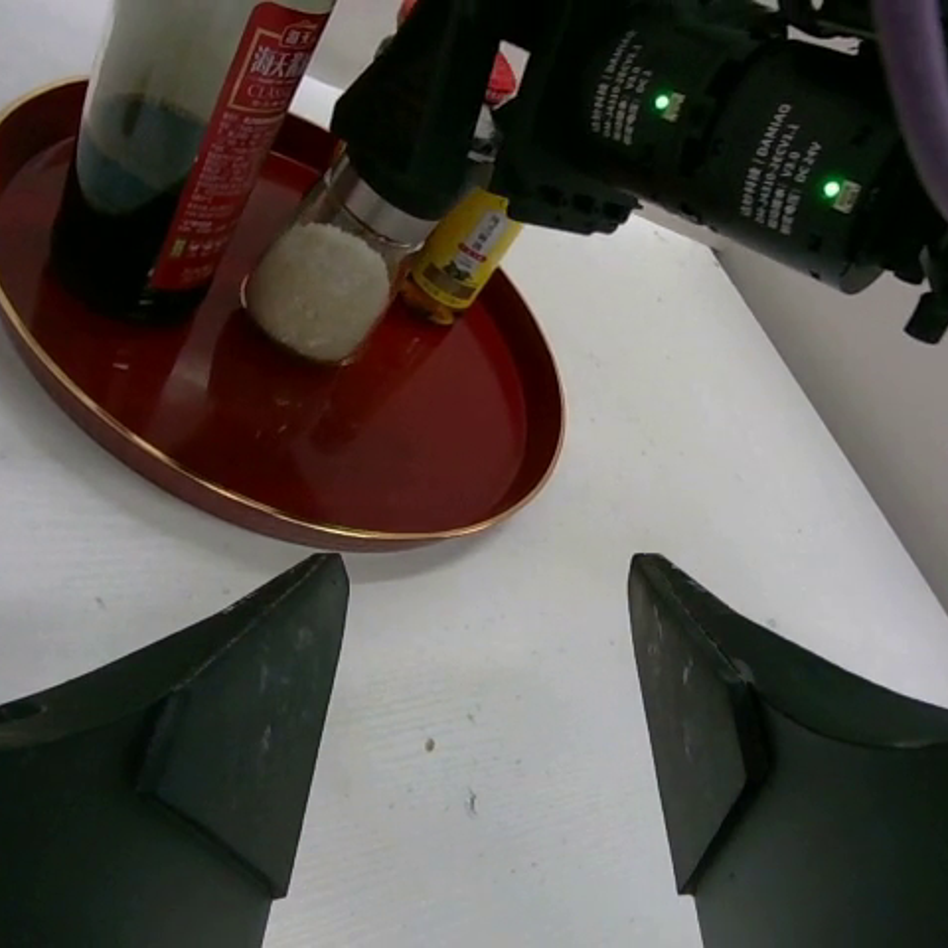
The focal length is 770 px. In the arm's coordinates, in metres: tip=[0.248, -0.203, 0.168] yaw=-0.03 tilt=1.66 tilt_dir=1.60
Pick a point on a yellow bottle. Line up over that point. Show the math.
Yellow bottle: at (465, 251)
Spot straight below the gripper: (209, 829)
Gap right in the picture ≈ 0.037 m
Gap up in the picture ≈ 0.299 m
Picture right, in the arm's axes = (cos(yaw), sin(yaw)) = (cos(-0.03), sin(-0.03)) = (1.000, -0.030)
Picture up, in the arm's axes = (-sin(yaw), cos(yaw)) = (0.030, 1.000)
Move = gap right × picture right + gap up × picture up = 0.037 × (1.000, -0.030) + 0.299 × (0.030, 1.000) = (0.046, 0.298) m
Goal = tip + move = (0.248, -0.203) + (0.046, 0.298) = (0.294, 0.095) m
Distance to move = √(0.046² + 0.298²) = 0.302 m
Lined up already (within 0.02 m)? 0.302 ≥ 0.02, so no
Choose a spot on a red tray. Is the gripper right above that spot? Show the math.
Red tray: at (411, 445)
Spot straight below the gripper: (209, 829)
Gap right in the picture ≈ 0.046 m
Gap up in the picture ≈ 0.196 m
Picture right, in the arm's axes = (cos(yaw), sin(yaw)) = (cos(-0.03), sin(-0.03)) = (1.000, -0.030)
Picture up, in the arm's axes = (-sin(yaw), cos(yaw)) = (0.030, 1.000)
Move = gap right × picture right + gap up × picture up = 0.046 × (1.000, -0.030) + 0.196 × (0.030, 1.000) = (0.052, 0.195) m
Goal = tip + move = (0.248, -0.203) + (0.052, 0.195) = (0.300, -0.008) m
Distance to move = √(0.052² + 0.195²) = 0.202 m
Lined up (within 0.02 m)? 0.202 ≥ 0.02, so no
